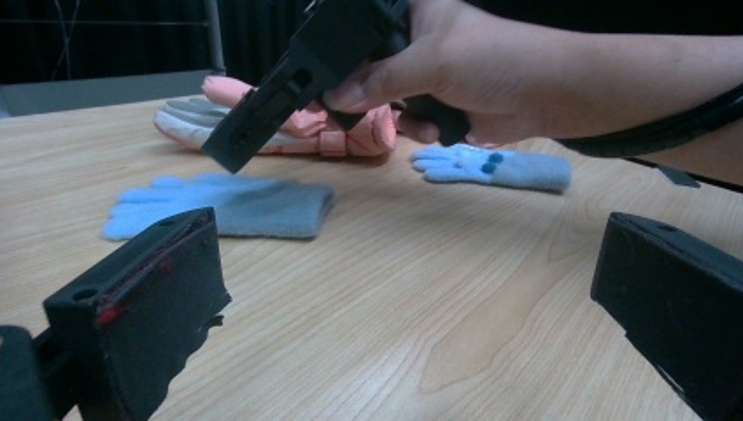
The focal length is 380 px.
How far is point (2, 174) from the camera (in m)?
0.274
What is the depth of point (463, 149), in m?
0.358
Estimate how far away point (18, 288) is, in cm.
17.8
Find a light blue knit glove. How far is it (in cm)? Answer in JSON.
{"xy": [459, 162], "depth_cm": 33.4}
